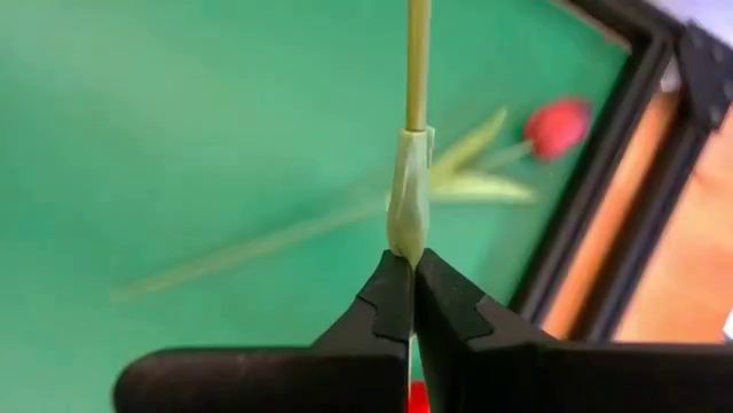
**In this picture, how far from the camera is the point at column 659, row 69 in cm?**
About 29.0 centimeters.

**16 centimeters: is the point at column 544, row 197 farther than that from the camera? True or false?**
True.

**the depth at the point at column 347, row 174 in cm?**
About 26.8 centimeters.

